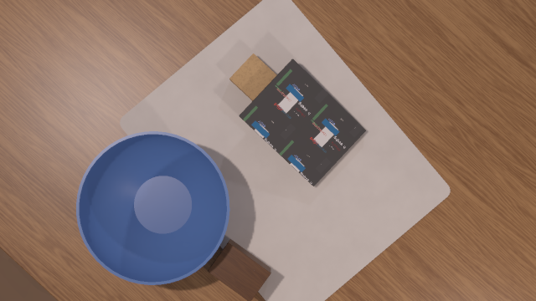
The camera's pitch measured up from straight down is 2°.
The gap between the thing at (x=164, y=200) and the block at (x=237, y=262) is 0.017 meters.
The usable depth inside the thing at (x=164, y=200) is 0.091 meters.
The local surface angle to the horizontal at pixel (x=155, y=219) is 0°.
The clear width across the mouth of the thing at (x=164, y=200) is 0.213 meters.
